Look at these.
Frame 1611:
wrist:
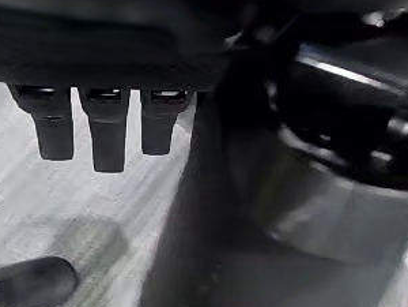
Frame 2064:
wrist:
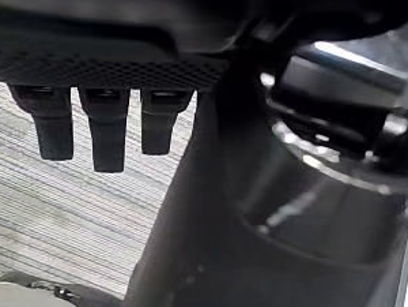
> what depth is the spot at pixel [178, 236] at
7.7 centimetres
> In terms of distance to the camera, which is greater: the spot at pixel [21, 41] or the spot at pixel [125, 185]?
The spot at pixel [125, 185]
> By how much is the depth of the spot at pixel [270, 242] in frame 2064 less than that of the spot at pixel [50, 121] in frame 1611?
6.1 centimetres
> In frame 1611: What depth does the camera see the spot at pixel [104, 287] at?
54.7 centimetres
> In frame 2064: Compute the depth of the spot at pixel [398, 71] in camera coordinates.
6.5 centimetres
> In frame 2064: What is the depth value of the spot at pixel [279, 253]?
6.7 centimetres
